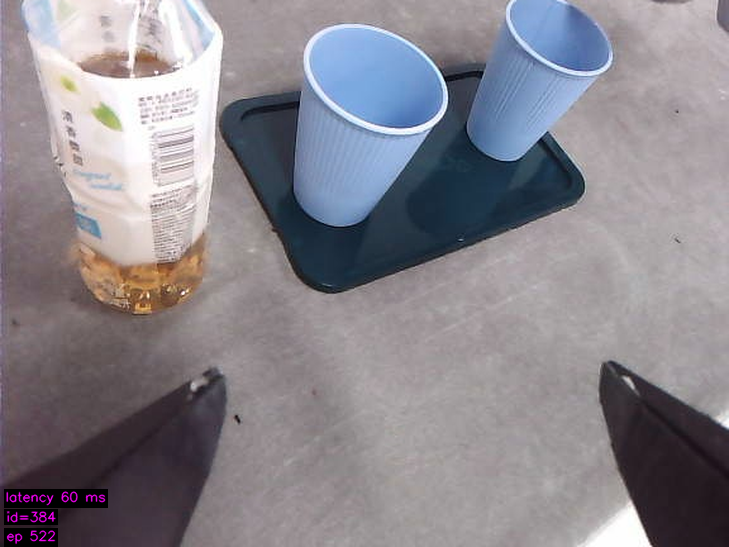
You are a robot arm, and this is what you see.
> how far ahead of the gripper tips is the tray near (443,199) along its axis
312 mm
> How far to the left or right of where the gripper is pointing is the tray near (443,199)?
Right by 21 mm
